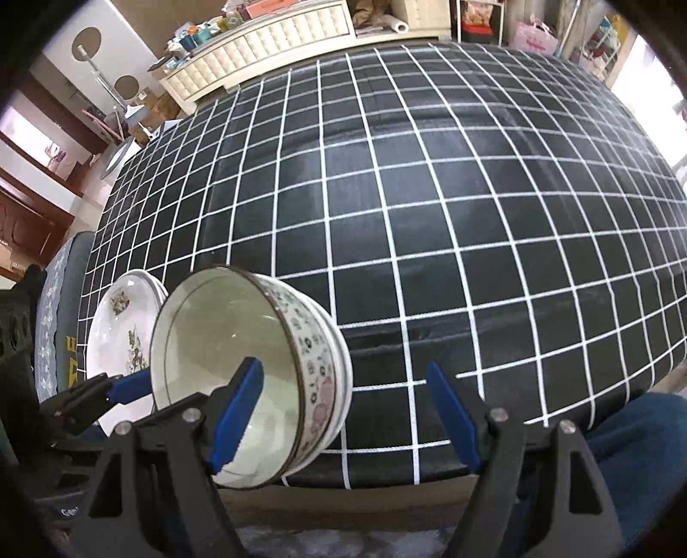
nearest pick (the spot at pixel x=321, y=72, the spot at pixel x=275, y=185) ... the spot at pixel x=275, y=185
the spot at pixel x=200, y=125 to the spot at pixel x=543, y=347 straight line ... 52.0 centimetres
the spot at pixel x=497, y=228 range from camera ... 17.6 centimetres
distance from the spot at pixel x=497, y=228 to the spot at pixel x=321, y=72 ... 33.9 centimetres
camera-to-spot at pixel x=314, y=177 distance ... 22.9 centimetres
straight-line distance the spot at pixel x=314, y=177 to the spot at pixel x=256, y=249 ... 8.5 centimetres
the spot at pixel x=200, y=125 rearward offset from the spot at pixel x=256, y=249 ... 10.0 centimetres
